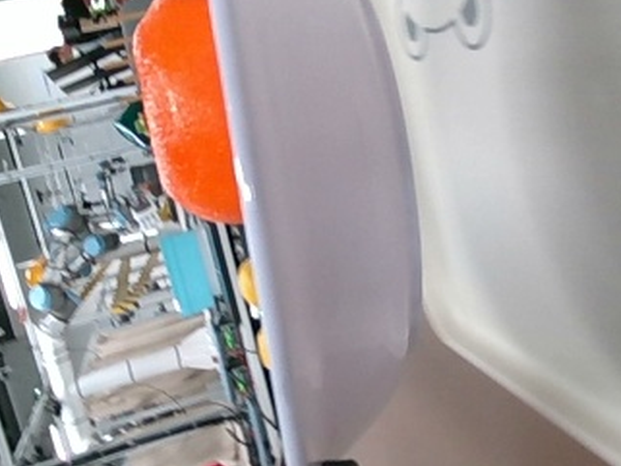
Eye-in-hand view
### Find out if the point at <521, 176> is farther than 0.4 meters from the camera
no

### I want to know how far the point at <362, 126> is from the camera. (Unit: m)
0.15 meters

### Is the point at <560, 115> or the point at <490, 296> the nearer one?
the point at <560, 115>

